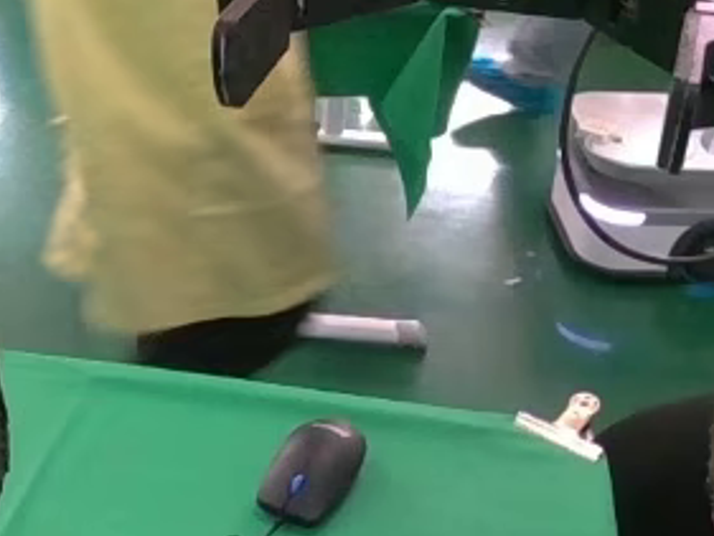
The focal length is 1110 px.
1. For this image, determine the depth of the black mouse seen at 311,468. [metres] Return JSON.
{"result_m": 0.784}
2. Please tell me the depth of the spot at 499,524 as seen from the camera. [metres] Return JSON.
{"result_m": 0.791}
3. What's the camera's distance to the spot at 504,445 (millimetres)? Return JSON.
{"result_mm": 864}
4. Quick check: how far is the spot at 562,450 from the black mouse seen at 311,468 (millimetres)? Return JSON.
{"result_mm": 210}
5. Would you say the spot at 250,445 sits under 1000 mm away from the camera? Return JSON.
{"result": true}
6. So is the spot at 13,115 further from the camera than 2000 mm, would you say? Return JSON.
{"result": true}
